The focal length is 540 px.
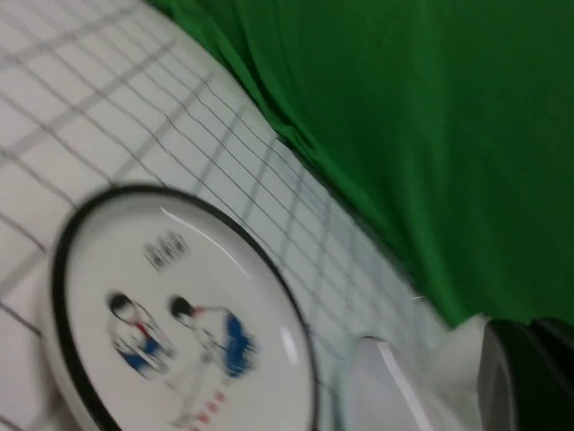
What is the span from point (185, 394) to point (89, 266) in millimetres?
75

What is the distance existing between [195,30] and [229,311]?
14.82 inches

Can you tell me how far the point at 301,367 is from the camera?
0.336 metres

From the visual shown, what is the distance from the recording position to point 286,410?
1.011 feet

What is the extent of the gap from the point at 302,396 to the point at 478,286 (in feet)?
1.526

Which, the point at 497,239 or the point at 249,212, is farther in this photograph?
the point at 497,239

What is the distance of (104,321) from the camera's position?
9.91 inches

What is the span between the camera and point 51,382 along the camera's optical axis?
22.3 centimetres

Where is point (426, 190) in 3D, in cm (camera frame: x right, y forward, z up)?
(17.3, 66.0, 3.2)

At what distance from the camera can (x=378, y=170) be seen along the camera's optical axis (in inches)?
25.71

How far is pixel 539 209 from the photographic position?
0.665 meters

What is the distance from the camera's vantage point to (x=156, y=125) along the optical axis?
424 mm

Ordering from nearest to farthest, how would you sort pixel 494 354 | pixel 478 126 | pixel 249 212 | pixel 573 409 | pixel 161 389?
pixel 573 409 → pixel 494 354 → pixel 161 389 → pixel 249 212 → pixel 478 126

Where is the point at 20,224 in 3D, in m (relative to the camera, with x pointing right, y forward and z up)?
(-0.126, 0.264, -0.004)

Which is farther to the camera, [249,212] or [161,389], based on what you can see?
[249,212]

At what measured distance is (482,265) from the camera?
0.701 m

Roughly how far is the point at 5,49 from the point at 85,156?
9.6 cm

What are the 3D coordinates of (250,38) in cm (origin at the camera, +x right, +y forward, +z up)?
(-3.9, 59.9, 19.4)

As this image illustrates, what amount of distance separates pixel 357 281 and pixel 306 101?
23.2 cm

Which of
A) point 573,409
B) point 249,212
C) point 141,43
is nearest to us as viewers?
point 573,409

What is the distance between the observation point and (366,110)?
623mm

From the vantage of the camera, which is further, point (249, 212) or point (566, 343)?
point (249, 212)

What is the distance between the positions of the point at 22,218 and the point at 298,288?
0.679 ft
